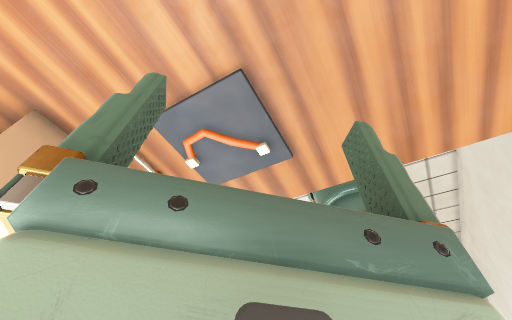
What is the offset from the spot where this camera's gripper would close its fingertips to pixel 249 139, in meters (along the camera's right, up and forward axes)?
(-0.012, 0.001, 0.203)

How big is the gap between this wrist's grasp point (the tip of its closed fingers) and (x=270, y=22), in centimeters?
16.0

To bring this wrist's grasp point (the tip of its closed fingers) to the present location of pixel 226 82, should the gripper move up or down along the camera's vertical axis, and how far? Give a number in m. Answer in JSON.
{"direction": "up", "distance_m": 0.064}

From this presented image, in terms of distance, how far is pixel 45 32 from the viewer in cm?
27.8

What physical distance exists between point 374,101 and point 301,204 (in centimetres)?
29.3

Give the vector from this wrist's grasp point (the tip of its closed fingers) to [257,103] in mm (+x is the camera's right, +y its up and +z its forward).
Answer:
(-1, 43, 165)

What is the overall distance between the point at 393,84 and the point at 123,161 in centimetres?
30.7

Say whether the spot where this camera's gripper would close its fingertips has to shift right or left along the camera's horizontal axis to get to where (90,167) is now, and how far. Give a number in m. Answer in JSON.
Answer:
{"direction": "left", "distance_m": 0.044}

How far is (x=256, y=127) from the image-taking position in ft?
1.113

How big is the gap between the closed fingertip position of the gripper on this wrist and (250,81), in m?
0.169

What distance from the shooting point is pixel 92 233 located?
50mm

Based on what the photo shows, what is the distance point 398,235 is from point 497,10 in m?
0.310

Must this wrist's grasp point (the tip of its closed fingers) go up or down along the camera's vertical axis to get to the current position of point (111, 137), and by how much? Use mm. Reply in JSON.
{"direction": "down", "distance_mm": 20}

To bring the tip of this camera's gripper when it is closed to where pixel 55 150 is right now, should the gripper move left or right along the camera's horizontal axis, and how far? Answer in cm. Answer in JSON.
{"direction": "left", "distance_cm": 6.3}

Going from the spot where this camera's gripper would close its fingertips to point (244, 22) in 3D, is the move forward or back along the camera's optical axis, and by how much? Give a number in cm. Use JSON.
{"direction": "forward", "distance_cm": 11.2}

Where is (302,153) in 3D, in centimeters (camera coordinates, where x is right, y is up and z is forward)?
(7.0, 1.0, 37.6)

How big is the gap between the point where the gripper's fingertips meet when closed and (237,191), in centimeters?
9.1

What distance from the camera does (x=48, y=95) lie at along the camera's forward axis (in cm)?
33.1

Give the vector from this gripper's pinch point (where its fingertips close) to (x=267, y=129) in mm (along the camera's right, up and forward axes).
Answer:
(12, 14, 190)

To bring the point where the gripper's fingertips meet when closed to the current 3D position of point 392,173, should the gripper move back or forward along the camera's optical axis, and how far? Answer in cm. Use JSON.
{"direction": "back", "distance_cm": 3.5}
